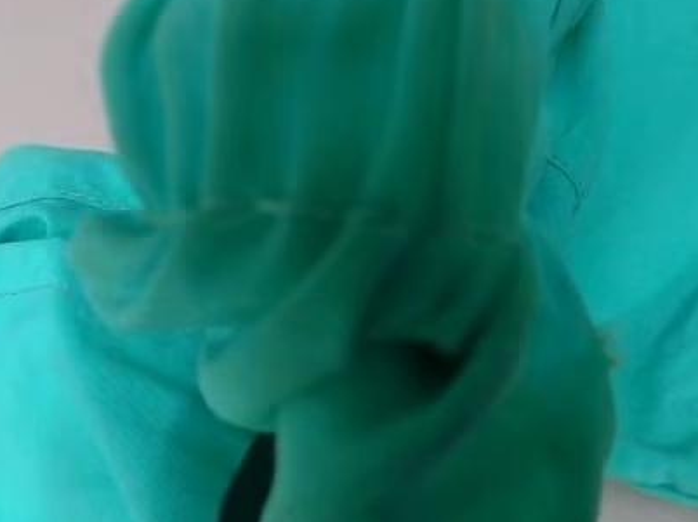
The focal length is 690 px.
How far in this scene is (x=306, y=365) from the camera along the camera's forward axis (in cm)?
6.4

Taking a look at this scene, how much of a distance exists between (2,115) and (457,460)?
219mm

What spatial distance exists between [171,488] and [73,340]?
0.03m

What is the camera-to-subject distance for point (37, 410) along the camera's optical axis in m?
0.11

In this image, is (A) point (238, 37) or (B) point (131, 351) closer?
(A) point (238, 37)

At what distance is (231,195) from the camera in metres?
0.07

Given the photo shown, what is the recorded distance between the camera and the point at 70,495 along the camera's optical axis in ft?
0.36

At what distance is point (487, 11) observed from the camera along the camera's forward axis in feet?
0.25

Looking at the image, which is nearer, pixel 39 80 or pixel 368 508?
pixel 368 508

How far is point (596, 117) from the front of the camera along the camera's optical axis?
0.14 meters

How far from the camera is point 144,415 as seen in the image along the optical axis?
0.10 meters

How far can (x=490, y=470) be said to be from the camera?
0.06 m

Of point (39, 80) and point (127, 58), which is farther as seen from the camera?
point (39, 80)

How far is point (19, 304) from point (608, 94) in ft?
0.39

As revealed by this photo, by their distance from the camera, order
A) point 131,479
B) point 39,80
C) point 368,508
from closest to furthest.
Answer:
point 368,508 < point 131,479 < point 39,80

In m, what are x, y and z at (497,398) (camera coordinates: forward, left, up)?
(0.063, -0.013, -0.013)

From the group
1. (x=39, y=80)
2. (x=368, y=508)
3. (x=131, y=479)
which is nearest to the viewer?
(x=368, y=508)

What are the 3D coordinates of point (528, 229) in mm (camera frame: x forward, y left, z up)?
(73, -18, 3)

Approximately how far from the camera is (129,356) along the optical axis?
0.343 feet

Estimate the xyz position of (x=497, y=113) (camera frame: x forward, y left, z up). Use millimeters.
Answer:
(74, -15, 15)

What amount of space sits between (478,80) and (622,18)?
7.8 centimetres

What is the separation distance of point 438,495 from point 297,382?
16 millimetres

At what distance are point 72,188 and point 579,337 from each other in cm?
10.0
